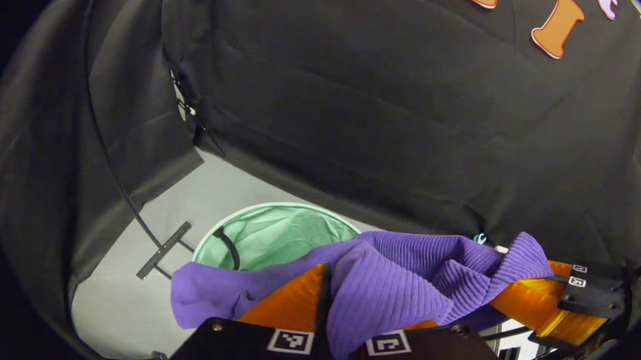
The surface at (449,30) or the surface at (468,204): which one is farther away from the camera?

Comparing the surface at (468,204) and the surface at (449,30), the more distant object is the surface at (468,204).

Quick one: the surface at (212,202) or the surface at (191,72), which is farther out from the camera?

Comparing the surface at (191,72) with the surface at (212,202), the object at greater depth is the surface at (212,202).

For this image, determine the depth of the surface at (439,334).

The estimated depth of the surface at (439,334) from the camera is 6.4 cm.

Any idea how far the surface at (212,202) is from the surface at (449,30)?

A string stretched from the surface at (212,202) to the surface at (449,30) would measure 107.1 cm.

